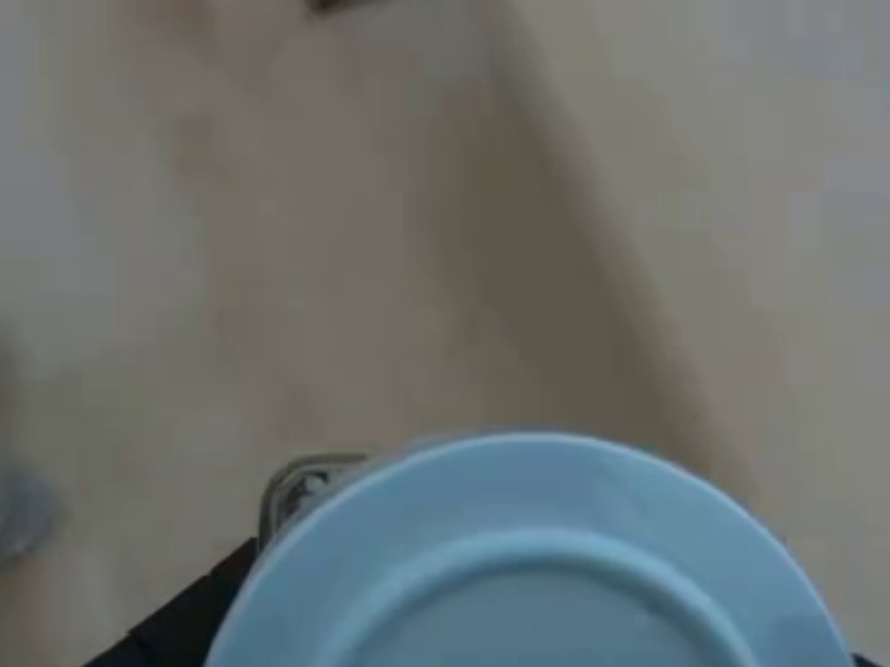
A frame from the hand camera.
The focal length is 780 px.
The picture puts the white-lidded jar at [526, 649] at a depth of 2.2 inches.
